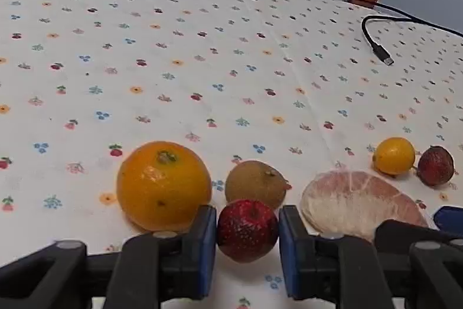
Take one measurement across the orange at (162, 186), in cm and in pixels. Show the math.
True span ~ 3.8 cm
Edge pixels: (133, 222), (191, 151)
Span in the image = sqrt((191 - 133)**2 + (222 - 151)**2) = 92 px
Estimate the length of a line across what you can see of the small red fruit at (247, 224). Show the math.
True span ~ 2.2 cm
Edge pixels: (247, 199), (247, 262)
Span in the image = 262 - 199 = 63 px
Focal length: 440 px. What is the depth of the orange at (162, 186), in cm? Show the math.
Depth = focal length * true span / span in the image = 440 * 3.8 / 92 = 18.2 cm
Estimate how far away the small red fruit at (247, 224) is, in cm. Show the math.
Depth = focal length * true span / span in the image = 440 * 2.2 / 63 = 15.4 cm
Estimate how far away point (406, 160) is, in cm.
26.0
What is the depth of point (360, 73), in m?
0.378
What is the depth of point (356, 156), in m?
0.273
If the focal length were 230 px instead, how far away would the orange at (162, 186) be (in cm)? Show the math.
Depth = focal length * true span / span in the image = 230 * 3.8 / 92 = 9.5 cm
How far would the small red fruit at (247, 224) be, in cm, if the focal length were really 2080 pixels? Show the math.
Depth = focal length * true span / span in the image = 2080 * 2.2 / 63 = 72.6 cm
